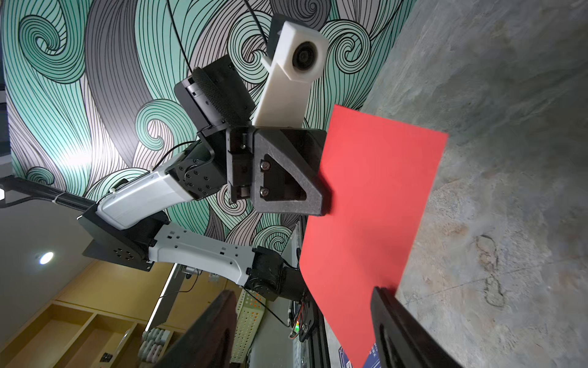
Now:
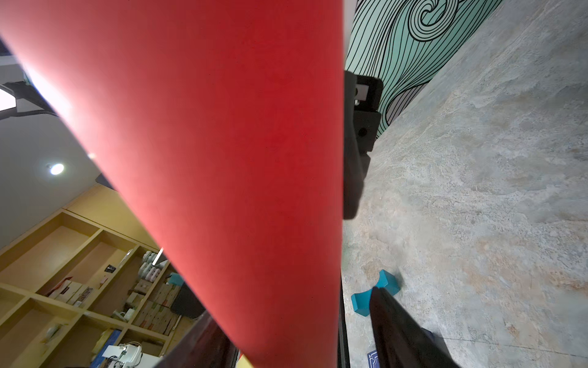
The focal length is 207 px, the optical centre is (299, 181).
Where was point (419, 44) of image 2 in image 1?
[350, 76]
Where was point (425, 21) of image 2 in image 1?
[349, 58]
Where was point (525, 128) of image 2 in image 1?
[420, 122]
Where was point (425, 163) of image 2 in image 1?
hidden
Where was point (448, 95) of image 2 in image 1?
[376, 110]
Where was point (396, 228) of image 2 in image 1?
hidden
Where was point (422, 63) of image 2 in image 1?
[357, 89]
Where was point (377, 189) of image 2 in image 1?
hidden
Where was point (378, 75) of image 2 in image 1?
[324, 104]
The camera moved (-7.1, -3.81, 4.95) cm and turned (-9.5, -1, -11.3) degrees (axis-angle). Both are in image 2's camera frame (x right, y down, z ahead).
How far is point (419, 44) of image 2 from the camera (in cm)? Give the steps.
Match in image 1: (350, 76)
Lens distortion: small, but non-square pixels can throw off triangulation
Estimated depth ≈ 51.2 cm
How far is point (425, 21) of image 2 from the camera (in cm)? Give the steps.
Match in image 1: (349, 58)
Lens distortion: small, but non-square pixels can throw off triangulation
Estimated depth ≈ 48.6 cm
